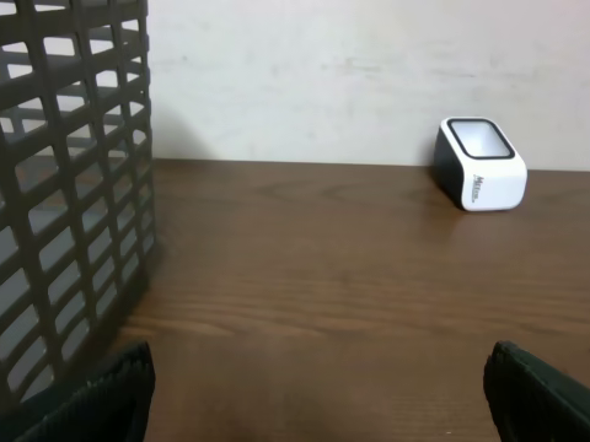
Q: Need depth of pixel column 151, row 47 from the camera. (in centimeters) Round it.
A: Around 55 centimeters
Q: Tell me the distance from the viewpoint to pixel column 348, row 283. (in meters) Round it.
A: Around 0.38 meters
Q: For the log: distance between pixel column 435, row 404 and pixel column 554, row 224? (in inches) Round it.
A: Around 13 inches
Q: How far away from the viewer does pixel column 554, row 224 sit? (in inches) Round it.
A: Around 19 inches
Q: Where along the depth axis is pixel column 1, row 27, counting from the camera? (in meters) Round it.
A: Around 0.16 meters
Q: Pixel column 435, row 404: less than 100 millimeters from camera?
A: No
